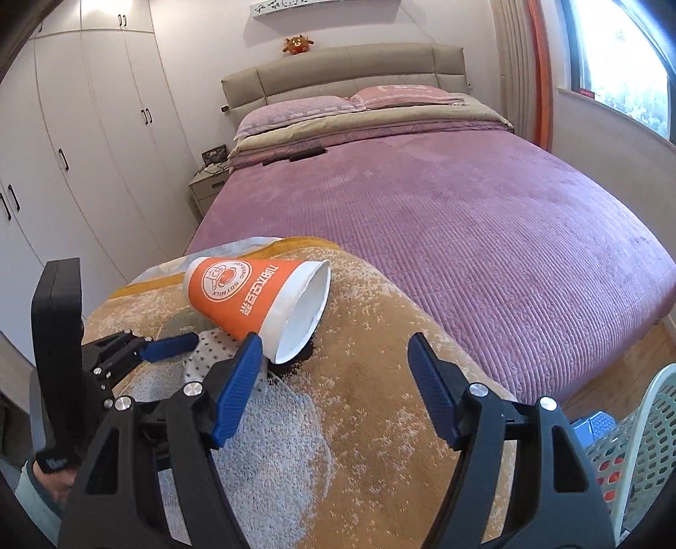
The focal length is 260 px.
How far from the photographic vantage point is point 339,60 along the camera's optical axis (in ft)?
4.536

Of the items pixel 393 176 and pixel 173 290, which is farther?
pixel 393 176

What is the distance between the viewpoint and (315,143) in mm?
1231

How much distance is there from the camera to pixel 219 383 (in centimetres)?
7.7

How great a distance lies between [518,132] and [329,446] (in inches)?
98.51

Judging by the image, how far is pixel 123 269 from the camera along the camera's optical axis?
3.342 feet

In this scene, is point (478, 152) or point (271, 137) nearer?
point (478, 152)

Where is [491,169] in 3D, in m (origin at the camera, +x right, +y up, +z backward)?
(0.579, 0.397, -0.802)

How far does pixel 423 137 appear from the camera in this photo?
45.14 inches

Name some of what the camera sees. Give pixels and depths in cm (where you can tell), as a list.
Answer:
- pale green perforated basket (634, 443)
- purple bed (443, 202): 66.8 cm

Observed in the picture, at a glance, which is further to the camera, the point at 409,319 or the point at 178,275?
the point at 178,275

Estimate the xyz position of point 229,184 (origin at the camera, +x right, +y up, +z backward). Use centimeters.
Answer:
(-52.1, 43.3, -112.6)

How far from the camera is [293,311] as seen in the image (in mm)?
165

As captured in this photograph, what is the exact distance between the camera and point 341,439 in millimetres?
141

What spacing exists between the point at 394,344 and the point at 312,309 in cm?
6.6

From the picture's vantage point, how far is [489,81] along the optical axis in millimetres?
1529

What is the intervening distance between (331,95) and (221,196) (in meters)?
1.117

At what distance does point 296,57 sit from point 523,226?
1828 mm
